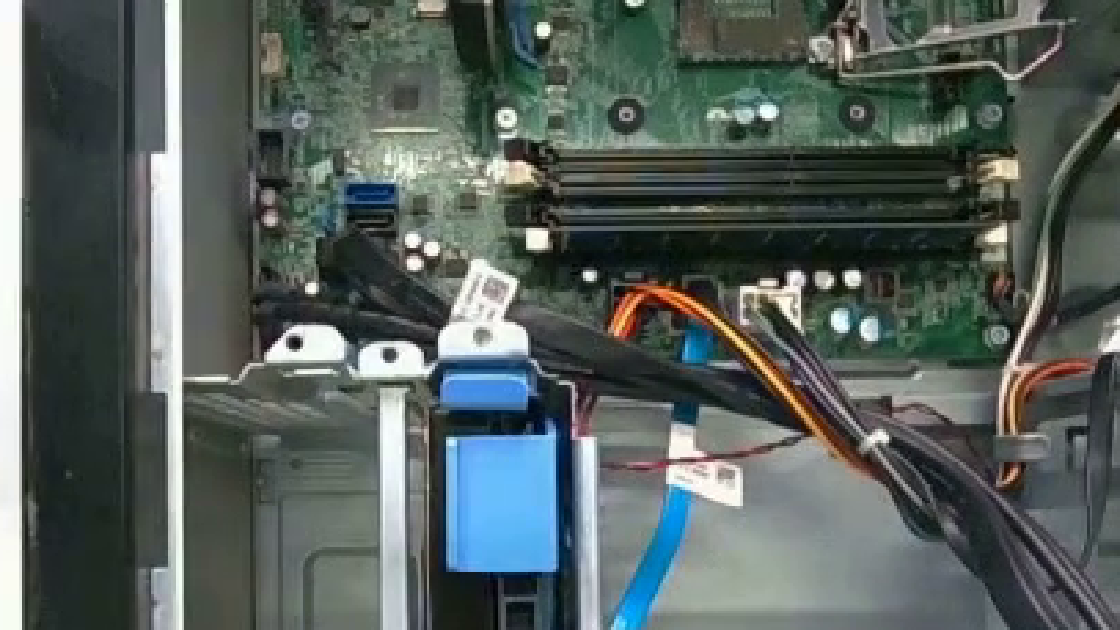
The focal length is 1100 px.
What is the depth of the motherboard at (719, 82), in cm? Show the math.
Physical size ≈ 24.4 cm
Edge pixels: (257, 82), (1008, 82)
Size in pixels = 1008 − 257 = 751 px
Depth = focal length × physical size / size in pixels = 1100 × 24.4 / 751 = 35.7 cm
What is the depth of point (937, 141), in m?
0.355
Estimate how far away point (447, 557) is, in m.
0.212
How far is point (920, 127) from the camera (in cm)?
35.5
